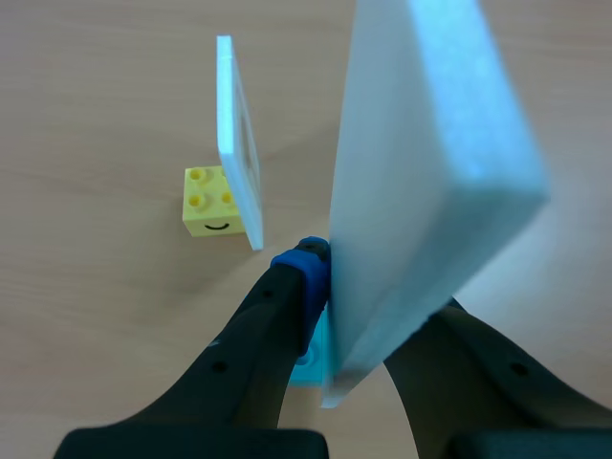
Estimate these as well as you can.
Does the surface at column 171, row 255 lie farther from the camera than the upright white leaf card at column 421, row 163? Yes
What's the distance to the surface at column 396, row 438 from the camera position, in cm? Approximately 15.4 cm.
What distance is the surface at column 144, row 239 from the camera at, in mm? The surface at column 144, row 239 sits about 196 mm away.
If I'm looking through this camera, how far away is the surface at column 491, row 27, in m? Depth: 0.272 m.
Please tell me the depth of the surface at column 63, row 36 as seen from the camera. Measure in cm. About 26.7 cm.
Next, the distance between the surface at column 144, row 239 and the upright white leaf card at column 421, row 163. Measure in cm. About 17.7 cm, straight-line.
